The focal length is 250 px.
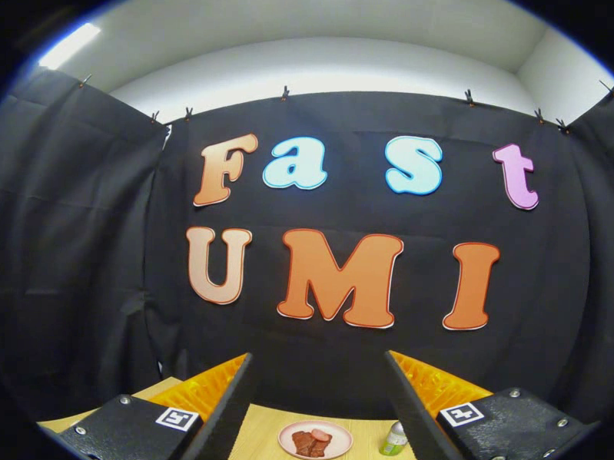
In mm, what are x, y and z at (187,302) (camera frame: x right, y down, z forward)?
(-494, 327, 914)

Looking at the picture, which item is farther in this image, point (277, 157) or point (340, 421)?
point (277, 157)

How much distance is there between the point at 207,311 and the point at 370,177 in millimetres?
809

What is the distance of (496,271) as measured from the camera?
1.975ft

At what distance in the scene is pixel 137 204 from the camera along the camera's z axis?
0.982m

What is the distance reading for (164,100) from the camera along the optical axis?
1289 millimetres

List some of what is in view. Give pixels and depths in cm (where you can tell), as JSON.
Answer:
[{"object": "pink plate", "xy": [314, 438], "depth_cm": 42.3}, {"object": "small green-and-white bottle", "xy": [393, 438]}]

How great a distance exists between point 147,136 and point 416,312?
4.784 ft

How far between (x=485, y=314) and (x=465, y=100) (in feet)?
3.040

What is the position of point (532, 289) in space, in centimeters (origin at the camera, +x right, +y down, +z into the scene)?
(72.5, 19.4, 54.7)

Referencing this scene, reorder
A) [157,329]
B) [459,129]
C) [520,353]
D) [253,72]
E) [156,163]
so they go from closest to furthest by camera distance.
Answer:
1. [520,353]
2. [459,129]
3. [157,329]
4. [156,163]
5. [253,72]

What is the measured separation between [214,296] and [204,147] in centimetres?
74.0

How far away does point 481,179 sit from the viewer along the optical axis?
673 mm

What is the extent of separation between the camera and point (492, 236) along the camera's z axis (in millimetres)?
628

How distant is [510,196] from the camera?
63.6 cm

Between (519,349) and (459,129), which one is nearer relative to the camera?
(519,349)

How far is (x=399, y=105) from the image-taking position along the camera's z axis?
0.807 metres

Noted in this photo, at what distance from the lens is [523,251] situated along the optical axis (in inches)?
23.06
